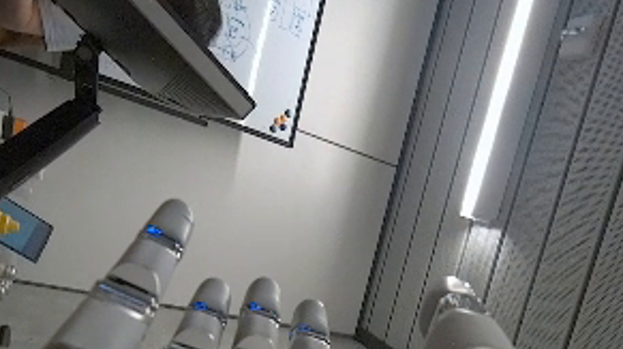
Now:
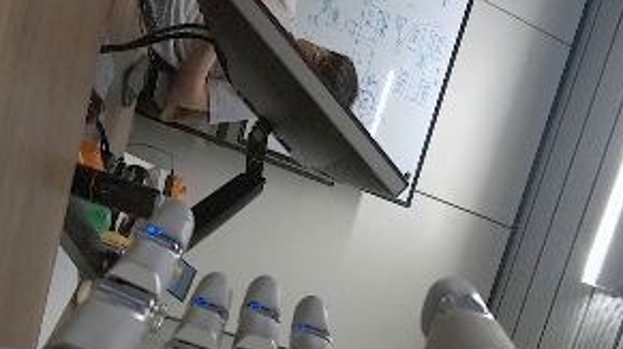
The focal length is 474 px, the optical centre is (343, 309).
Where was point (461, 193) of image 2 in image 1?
[345, 132]
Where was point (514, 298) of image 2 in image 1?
[403, 236]
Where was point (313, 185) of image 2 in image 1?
[186, 125]
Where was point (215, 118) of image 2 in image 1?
[53, 45]
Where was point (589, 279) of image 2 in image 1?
[467, 212]
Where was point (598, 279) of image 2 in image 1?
[474, 212]
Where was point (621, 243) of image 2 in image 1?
[494, 175]
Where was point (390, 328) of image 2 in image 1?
[283, 276]
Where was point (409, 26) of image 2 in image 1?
out of view
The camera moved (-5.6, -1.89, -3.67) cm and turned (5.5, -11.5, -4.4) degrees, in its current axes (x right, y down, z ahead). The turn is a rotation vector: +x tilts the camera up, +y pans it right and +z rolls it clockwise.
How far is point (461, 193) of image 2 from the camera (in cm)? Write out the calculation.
Same point in image 1: (345, 132)
Lens distortion: small, but non-square pixels can throw off triangulation
Depth ≈ 229.9 cm
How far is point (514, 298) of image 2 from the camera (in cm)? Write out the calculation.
Same point in image 1: (403, 236)
Lens distortion: small
Without the rotation = (403, 236) rotated by (-5.5, 11.5, 4.4) degrees = (506, 289)
Parallax in y = 289 − 298 = -9 px, too small to triangulate
Depth ≈ 228.0 cm
